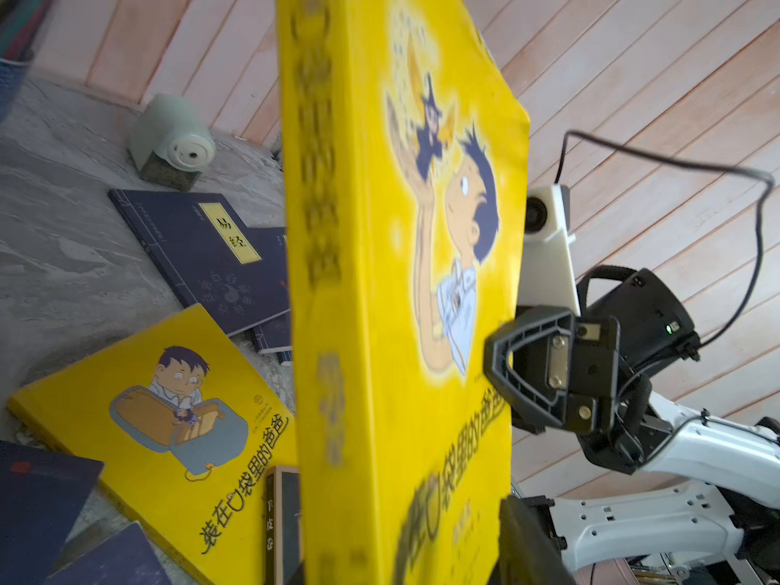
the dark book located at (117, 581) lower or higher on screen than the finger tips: lower
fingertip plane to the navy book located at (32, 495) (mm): 69
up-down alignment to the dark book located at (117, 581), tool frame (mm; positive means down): 139
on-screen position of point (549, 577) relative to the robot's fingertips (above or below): below
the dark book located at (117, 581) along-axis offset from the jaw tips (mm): 55
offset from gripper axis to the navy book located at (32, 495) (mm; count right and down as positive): [-227, 86]
